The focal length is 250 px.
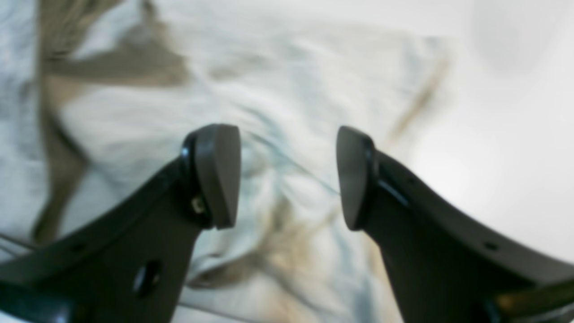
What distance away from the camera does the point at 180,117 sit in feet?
0.52

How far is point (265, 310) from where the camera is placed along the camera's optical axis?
0.15 meters

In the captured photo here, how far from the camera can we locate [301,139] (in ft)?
0.54

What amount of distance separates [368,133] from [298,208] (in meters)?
0.07

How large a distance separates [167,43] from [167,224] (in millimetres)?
139

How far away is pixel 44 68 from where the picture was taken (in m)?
0.15

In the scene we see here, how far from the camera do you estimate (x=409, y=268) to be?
70mm

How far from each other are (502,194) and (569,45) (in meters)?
0.14

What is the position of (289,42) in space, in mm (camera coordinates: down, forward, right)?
(-83, 170, 2)

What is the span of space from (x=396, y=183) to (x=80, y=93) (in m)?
0.19

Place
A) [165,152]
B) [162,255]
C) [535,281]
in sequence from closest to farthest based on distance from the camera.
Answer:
1. [535,281]
2. [162,255]
3. [165,152]

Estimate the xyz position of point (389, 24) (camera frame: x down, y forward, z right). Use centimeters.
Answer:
(-9.9, 17.8, 7.4)

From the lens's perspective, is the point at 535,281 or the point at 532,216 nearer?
the point at 535,281

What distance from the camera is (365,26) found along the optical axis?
0.578 ft

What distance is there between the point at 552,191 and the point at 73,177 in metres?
0.33

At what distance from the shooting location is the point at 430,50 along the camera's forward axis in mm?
179

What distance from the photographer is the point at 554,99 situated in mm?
185

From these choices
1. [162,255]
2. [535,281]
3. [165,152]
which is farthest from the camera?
[165,152]

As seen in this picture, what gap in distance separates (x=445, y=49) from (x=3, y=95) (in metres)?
0.30

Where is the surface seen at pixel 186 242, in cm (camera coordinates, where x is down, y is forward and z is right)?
(2.7, 8.4, -3.4)

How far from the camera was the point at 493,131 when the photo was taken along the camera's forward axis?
0.586 ft

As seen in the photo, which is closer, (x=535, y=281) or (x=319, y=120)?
(x=535, y=281)

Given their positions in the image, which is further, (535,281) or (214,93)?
(214,93)
